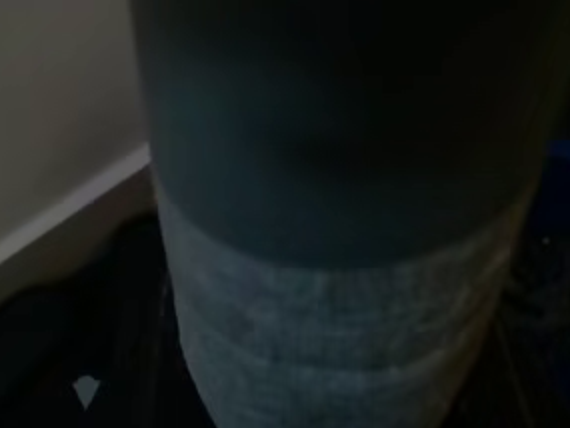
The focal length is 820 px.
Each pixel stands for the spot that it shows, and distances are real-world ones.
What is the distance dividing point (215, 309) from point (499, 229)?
2.1cm

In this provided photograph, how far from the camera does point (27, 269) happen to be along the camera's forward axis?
682 millimetres

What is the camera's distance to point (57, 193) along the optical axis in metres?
0.650

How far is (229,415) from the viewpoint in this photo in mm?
64

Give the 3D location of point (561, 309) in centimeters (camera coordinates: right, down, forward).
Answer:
(20.3, 7.0, 61.1)

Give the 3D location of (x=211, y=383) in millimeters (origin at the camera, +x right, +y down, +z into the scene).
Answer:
(-6, 13, 64)

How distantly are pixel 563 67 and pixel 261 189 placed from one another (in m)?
0.020

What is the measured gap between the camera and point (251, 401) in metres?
0.061

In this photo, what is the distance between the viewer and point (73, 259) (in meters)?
0.708

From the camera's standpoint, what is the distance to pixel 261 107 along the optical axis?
0.048 meters

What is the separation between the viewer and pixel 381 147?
0.048 m

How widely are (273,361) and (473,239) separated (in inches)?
0.64

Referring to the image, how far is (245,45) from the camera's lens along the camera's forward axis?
4.6 cm

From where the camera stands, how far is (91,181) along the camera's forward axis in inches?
26.02

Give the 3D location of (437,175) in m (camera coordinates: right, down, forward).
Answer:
(0.009, -0.002, 0.050)

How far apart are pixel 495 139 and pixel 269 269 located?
17 millimetres
